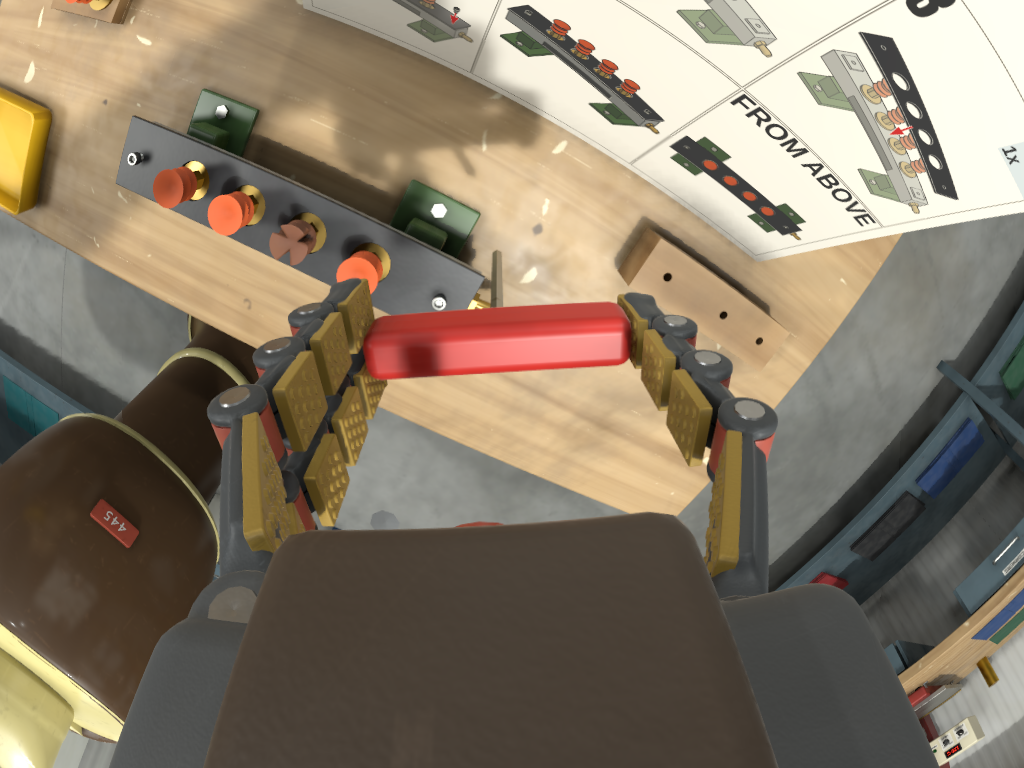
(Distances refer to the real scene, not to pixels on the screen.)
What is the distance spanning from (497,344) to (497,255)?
0.354 ft

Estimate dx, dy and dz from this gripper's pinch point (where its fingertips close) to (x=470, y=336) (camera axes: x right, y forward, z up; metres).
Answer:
(-0.008, -0.012, 0.001)

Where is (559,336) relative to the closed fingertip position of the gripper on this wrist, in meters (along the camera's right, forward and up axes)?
(0.020, -0.012, 0.001)

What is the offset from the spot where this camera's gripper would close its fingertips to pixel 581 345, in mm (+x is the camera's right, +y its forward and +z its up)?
(27, -10, -2)

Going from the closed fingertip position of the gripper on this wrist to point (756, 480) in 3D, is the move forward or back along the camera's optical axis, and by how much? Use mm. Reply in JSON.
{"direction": "back", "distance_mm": 77}

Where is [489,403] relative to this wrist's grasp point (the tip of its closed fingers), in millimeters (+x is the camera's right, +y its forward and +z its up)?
(-16, 285, -32)

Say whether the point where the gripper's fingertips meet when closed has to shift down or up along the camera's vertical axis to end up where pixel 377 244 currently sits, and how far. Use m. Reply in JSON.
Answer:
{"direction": "up", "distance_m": 0.079}

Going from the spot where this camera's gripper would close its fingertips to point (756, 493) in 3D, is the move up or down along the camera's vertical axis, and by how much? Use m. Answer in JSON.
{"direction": "down", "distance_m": 0.036}

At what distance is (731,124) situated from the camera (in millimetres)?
244

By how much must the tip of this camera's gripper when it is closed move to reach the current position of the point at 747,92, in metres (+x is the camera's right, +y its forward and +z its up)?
(0.130, 0.044, 0.141)

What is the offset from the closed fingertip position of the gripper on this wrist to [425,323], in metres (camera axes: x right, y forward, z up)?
(-0.023, -0.007, 0.005)

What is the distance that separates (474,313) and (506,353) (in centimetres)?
1.9

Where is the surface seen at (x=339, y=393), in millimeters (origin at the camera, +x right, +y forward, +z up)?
(-56, 154, -3)

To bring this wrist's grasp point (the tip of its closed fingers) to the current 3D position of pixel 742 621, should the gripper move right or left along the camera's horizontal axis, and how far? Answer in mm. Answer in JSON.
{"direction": "right", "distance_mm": 30}

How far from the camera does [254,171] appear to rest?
11.19 inches

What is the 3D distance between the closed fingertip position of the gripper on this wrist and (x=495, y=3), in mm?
210

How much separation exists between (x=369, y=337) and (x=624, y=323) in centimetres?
8.3

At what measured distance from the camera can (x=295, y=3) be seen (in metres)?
0.274

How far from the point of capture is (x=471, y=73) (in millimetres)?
304

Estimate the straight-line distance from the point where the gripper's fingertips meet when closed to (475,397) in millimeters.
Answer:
285
